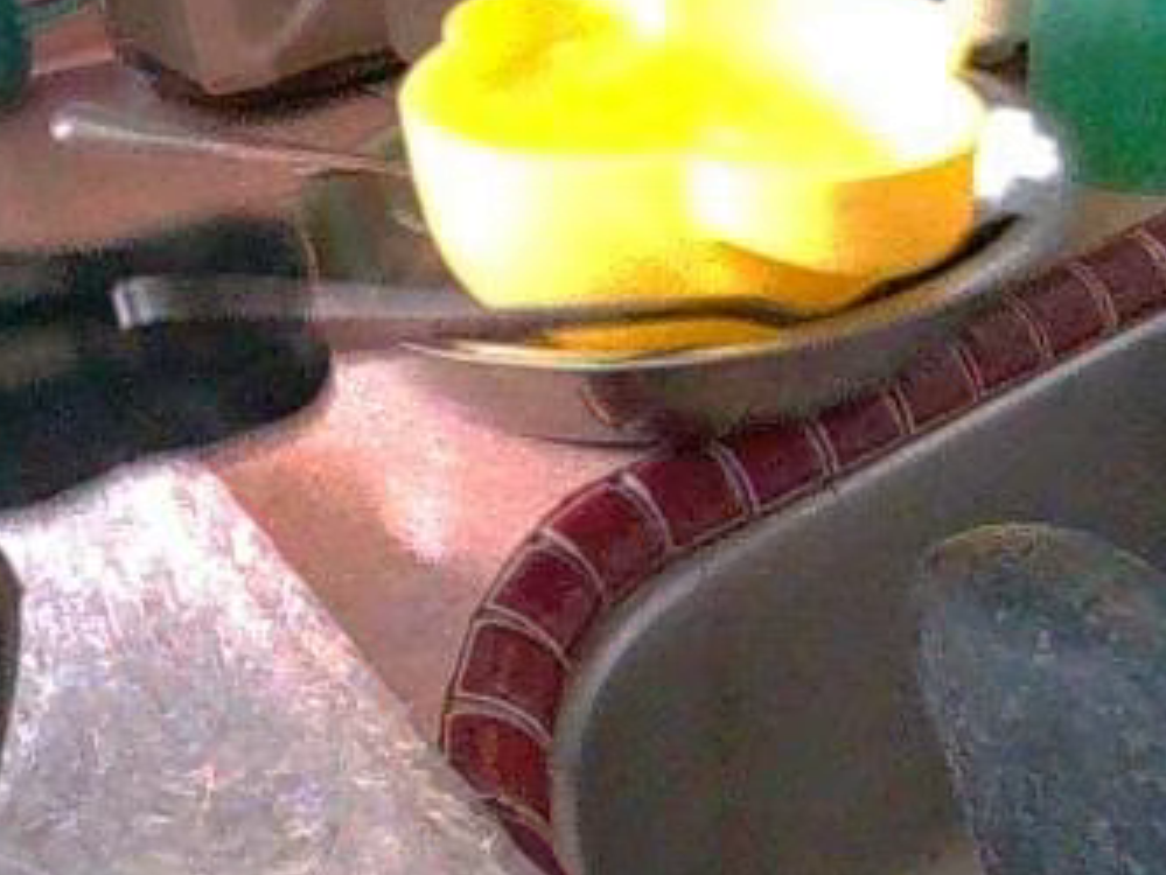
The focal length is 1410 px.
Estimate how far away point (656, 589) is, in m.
0.26
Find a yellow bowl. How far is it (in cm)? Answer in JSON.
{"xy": [842, 194], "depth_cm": 23.2}
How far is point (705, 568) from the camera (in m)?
0.26
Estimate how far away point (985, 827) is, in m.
0.09
